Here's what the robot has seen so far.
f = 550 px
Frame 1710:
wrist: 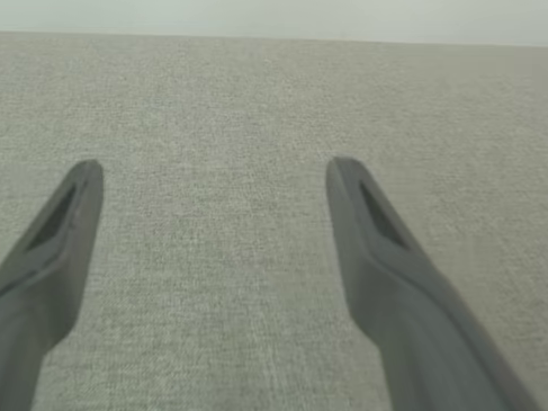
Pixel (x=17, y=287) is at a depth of 74 mm.
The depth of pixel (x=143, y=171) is 240 mm.
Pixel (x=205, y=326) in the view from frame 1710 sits 187 mm from the camera.
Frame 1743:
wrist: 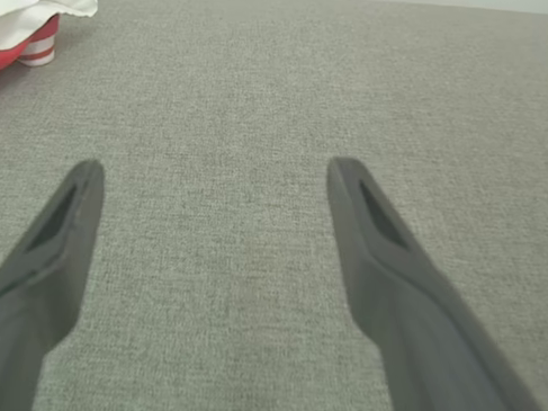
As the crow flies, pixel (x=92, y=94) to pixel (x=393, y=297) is 238 mm.
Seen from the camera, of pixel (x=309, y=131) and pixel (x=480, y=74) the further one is pixel (x=480, y=74).
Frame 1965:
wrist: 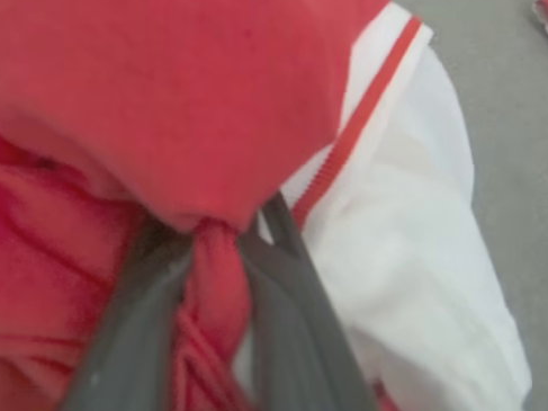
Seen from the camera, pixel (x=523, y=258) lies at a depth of 274 mm.
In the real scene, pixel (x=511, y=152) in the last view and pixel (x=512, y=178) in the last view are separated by 18 mm, point to point.
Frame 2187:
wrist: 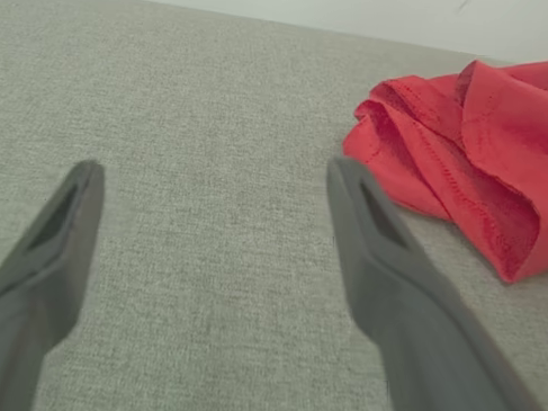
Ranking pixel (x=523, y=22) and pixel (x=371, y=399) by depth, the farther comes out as pixel (x=523, y=22).
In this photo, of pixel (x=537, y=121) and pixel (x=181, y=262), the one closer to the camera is pixel (x=181, y=262).
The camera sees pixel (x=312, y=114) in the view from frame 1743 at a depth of 282 mm.
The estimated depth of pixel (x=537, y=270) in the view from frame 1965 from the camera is 275 mm.
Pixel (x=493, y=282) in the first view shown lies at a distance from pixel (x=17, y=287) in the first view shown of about 193 mm.
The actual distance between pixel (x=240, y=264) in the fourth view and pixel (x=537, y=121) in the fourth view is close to 179 mm.
